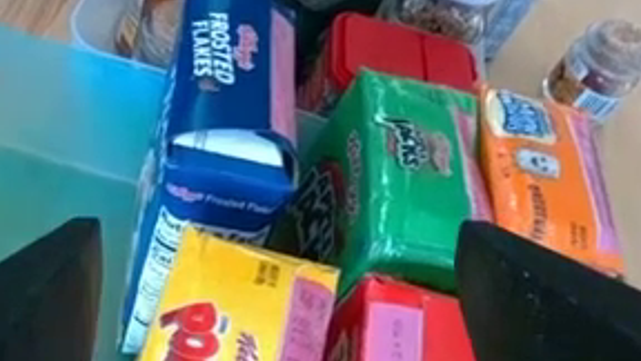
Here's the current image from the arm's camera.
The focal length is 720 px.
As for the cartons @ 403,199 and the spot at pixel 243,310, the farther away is the cartons @ 403,199.
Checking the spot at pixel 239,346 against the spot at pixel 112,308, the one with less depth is the spot at pixel 239,346.
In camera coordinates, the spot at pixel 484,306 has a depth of 10.2 centimetres.
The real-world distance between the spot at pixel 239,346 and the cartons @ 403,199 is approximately 6.8 centimetres.
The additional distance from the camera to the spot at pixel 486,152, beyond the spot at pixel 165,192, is 3.5 centimetres.
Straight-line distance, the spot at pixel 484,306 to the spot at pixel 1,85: 24.8 centimetres.
